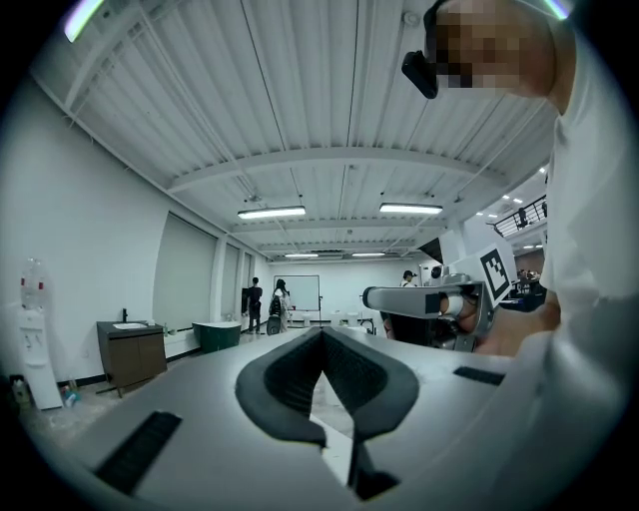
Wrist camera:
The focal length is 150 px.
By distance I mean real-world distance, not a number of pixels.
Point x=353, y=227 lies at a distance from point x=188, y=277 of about 3.9 meters.
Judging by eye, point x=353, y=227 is 3.5 meters from the camera.
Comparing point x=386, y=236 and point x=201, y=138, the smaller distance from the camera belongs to point x=201, y=138.
